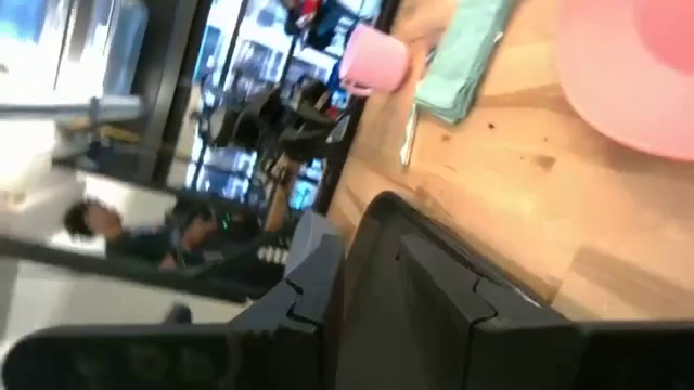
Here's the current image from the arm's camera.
Question: Is the mug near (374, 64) broader than 4cm? Return a boolean.
Answer: true

Question: i need to know: does the pink plate near (625, 38) go farther from the camera or closer to the camera when it's moved to the teal cloth near (447, 87)?
Answer: farther

Question: Relative position in the image: is the pink plate near (625, 38) right or left of the teal cloth near (447, 87)?
Answer: right

Question: Where is the pink plate near (625, 38) relative to the mug in the image, left or right?
Answer: right

